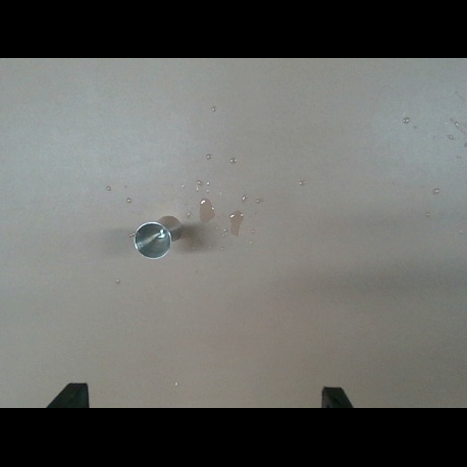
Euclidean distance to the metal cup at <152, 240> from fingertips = 376mm.
